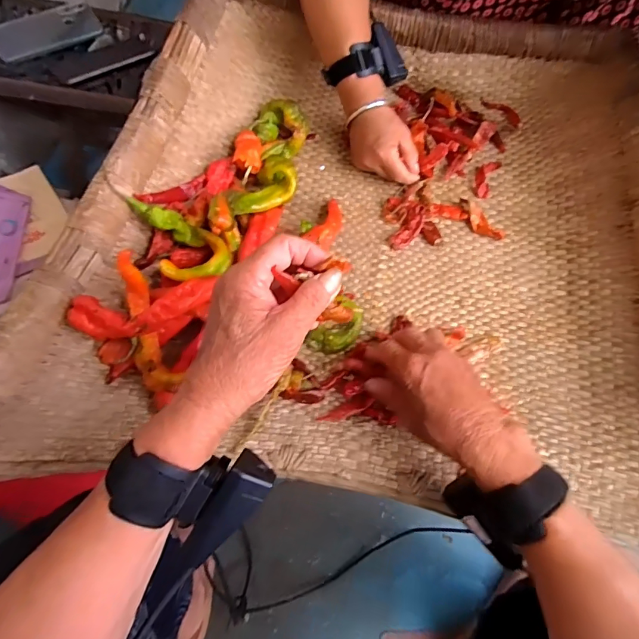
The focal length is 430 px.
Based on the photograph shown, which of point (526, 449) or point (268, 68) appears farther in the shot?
point (268, 68)

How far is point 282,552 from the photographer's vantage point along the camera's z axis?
733 mm

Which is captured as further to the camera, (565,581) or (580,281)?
(580,281)

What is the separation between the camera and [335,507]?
0.76 meters

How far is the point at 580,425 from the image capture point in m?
0.43

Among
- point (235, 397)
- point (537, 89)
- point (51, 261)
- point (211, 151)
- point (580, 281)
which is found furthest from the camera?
point (537, 89)

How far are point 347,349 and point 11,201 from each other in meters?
0.65

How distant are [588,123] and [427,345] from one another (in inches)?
16.53

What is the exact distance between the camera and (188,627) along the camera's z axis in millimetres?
658

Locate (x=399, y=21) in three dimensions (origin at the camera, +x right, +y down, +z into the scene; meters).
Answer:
(0.106, -0.391, 0.532)

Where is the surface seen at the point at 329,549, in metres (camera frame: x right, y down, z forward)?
(0.022, 0.370, 0.734)

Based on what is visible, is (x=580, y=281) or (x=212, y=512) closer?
(x=212, y=512)

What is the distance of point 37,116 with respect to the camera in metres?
0.93

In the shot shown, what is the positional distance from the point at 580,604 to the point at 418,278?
32.6 cm

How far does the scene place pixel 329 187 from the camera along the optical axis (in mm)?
555

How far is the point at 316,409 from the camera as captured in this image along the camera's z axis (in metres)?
0.44

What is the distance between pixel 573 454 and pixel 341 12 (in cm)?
54.9

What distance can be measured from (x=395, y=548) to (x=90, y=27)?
102.3 centimetres

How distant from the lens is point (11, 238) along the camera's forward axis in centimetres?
75.2

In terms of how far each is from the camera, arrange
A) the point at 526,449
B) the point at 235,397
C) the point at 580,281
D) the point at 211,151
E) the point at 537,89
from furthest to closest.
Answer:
the point at 537,89
the point at 211,151
the point at 580,281
the point at 526,449
the point at 235,397

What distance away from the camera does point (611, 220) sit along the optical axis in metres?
0.48

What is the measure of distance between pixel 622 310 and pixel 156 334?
48.4 centimetres

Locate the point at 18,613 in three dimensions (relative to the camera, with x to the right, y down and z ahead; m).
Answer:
(-0.148, 0.145, 0.244)
